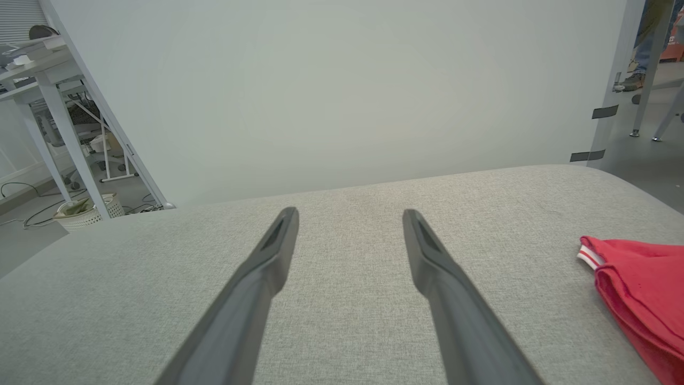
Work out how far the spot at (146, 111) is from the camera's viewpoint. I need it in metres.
About 0.703 m

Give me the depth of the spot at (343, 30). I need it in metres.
About 0.511 m

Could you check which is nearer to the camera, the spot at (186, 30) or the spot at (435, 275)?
The spot at (435, 275)

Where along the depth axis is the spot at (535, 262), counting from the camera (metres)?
About 0.250 m

